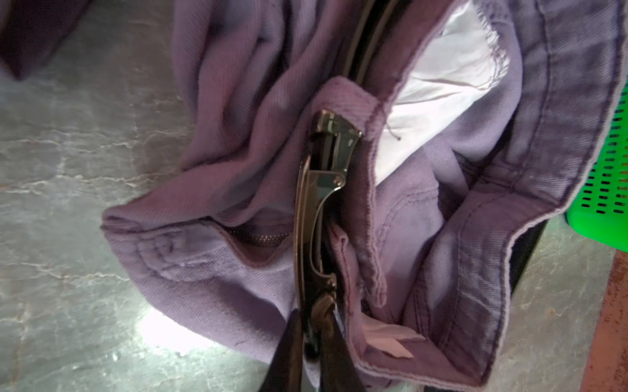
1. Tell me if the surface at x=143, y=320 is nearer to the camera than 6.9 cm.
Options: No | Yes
No
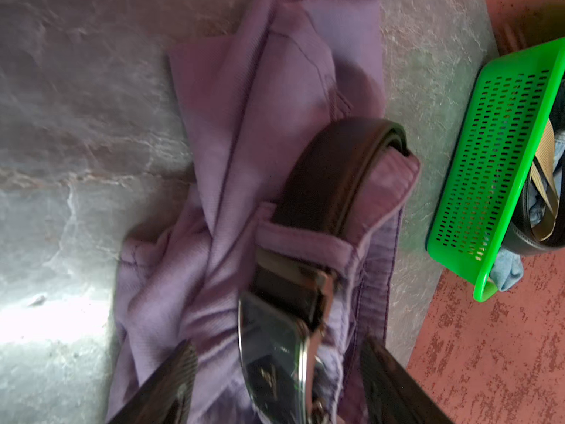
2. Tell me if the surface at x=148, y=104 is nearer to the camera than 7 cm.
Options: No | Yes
No
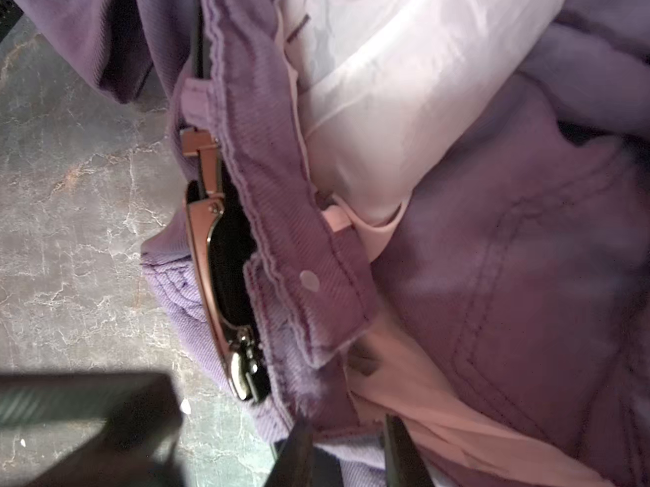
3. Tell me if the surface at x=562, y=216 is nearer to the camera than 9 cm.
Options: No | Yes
No
